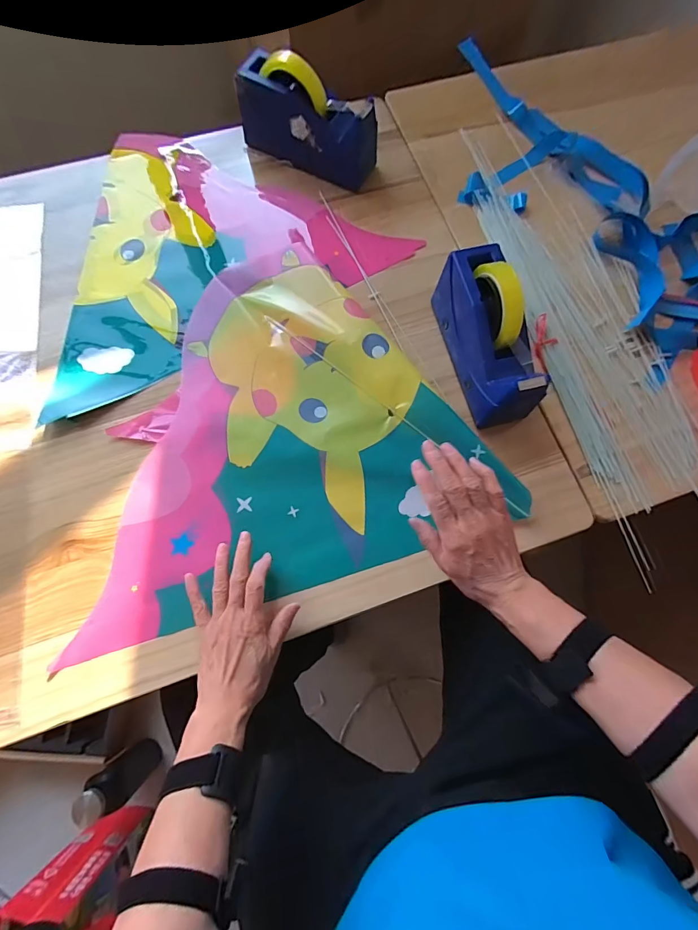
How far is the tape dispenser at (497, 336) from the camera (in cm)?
50.0
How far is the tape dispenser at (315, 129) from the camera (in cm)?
59.9
